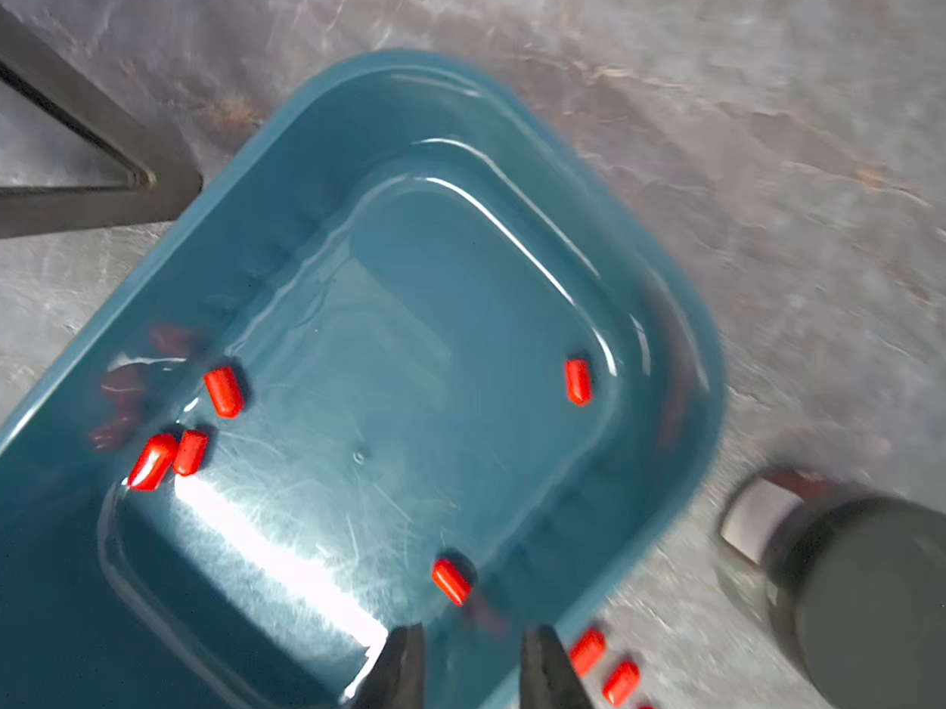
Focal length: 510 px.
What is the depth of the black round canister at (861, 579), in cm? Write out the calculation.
Actual size ≈ 6.4 cm
Edge pixels: (818, 693), (894, 495)
Size in pixels = √((894 − 818)² + (693 − 495)²) = 212 px
Depth = focal length × actual size / size in pixels = 510 × 6.4 / 212 = 15.4 cm
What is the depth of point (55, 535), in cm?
19.2
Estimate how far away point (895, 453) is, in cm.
21.8
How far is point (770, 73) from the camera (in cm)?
21.0
